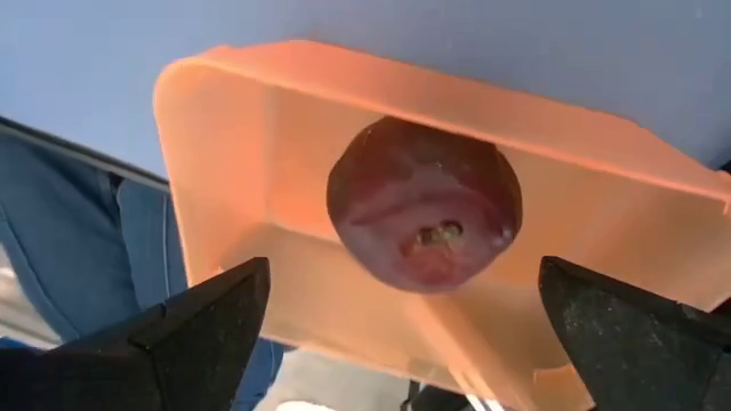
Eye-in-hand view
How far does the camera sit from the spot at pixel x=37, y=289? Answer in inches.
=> 18.9 in or so.
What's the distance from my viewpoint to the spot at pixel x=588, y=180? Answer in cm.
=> It's 17.6 cm away.
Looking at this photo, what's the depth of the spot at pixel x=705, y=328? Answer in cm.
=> I'd say 6.2 cm.
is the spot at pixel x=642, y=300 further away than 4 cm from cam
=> Yes
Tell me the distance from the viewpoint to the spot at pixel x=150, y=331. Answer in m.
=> 0.061 m.
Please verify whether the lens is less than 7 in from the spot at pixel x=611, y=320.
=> Yes
